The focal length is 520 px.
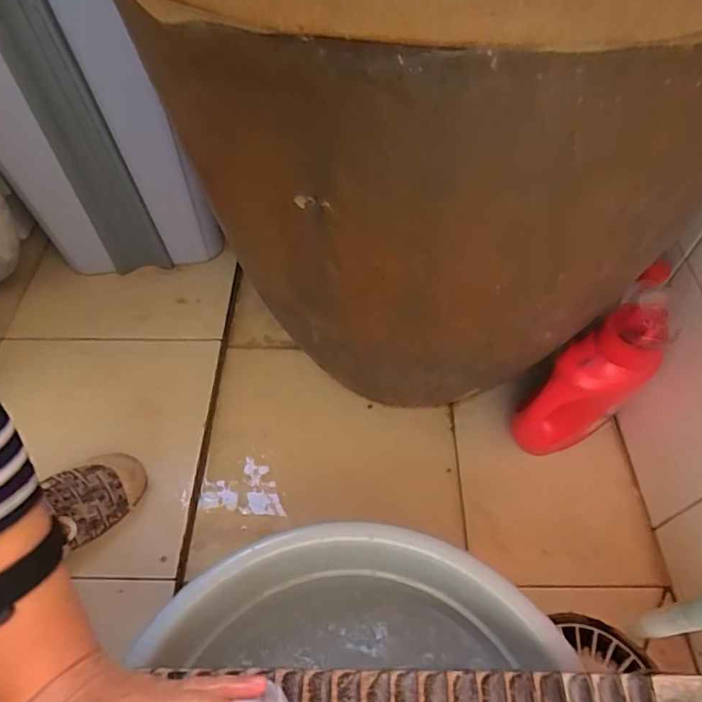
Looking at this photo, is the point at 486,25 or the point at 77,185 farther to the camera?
the point at 77,185

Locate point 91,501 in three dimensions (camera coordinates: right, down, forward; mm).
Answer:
(-265, 153, 528)

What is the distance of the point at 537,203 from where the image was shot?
0.28 meters

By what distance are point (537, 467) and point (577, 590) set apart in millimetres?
136

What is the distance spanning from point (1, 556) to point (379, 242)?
28.1 centimetres

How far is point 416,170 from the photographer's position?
0.858 feet

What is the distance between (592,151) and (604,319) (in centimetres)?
26.6

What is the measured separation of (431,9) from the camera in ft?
0.63

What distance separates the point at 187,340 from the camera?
702mm

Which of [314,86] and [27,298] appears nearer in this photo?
[314,86]

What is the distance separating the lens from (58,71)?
1.653 feet

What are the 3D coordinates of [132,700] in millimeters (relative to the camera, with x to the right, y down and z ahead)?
(-125, 200, 296)

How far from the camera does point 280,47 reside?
0.728 feet

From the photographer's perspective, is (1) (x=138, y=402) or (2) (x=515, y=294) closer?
(2) (x=515, y=294)

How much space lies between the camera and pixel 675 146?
0.26 metres

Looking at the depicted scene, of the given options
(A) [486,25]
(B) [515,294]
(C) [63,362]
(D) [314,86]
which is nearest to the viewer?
(A) [486,25]

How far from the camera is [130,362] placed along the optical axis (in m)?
0.69

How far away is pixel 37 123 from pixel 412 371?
476 millimetres

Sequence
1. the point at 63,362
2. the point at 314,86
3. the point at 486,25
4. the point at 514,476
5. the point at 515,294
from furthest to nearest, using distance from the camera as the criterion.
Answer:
the point at 63,362 → the point at 514,476 → the point at 515,294 → the point at 314,86 → the point at 486,25

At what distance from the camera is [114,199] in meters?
0.65

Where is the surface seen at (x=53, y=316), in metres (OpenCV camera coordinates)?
(-0.421, -0.049, 0.728)

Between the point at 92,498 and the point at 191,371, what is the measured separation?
0.674 ft

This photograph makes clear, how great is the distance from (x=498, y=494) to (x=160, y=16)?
54.1 cm
